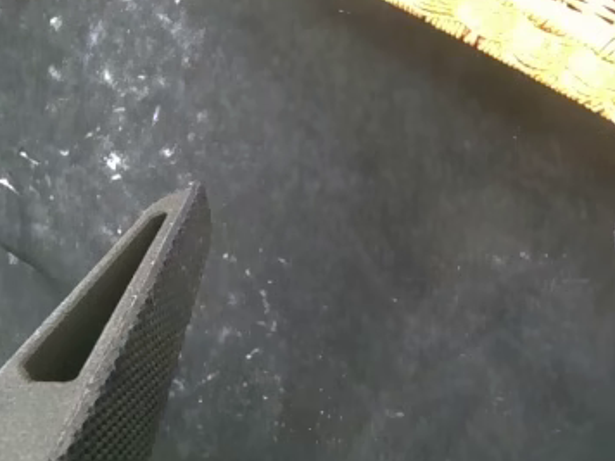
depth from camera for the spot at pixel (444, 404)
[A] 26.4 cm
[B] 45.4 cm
[A]
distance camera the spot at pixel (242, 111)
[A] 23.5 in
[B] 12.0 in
[B]
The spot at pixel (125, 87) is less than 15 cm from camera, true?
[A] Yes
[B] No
[B]
